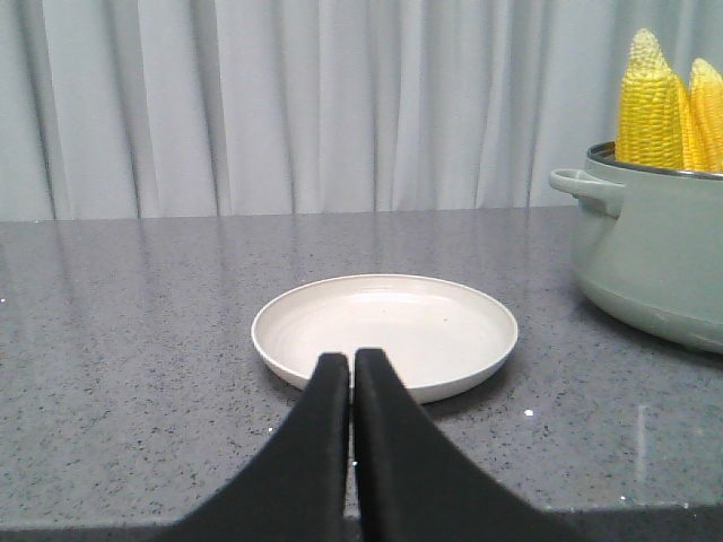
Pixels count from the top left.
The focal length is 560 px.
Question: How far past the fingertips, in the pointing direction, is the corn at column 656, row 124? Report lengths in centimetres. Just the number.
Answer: 32.3

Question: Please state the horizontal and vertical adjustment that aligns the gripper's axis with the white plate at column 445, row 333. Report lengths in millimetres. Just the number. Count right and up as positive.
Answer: (81, -152)

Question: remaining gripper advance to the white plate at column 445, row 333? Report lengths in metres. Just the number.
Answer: 0.282

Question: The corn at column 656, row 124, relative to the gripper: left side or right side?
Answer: right

